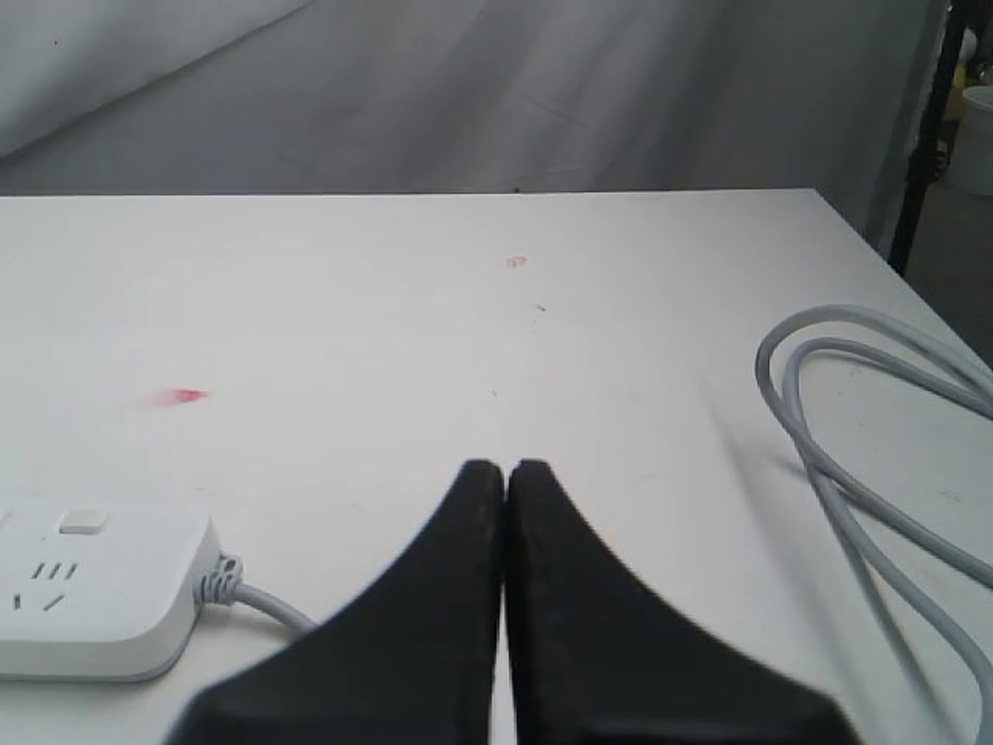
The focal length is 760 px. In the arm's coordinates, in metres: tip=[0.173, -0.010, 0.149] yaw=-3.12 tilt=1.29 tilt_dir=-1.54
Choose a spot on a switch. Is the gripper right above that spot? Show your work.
Switch: pixel (81, 520)
Spot straight below the gripper: below the image
Gap right in the image ≈ -0.169 m
Gap up in the image ≈ 0.136 m
Image right, in the arm's axes = (cos(yaw), sin(yaw)) = (cos(-3.12), sin(-3.12)) = (-1.000, -0.022)
Image up, in the arm's axes = (-sin(yaw), cos(yaw)) = (0.022, -1.000)
Move = gap right × image right + gap up × image up = -0.169 × (-1.000, -0.022) + 0.136 × (0.022, -1.000) = (0.172, -0.132) m
New position = tip + move = (0.173, -0.010) + (0.172, -0.132) = (0.345, -0.142) m
Distance to move = √(0.172² + (-0.132)²) = 0.217 m
Lined up (within 0.02 m)? 0.217 ≥ 0.02, so no
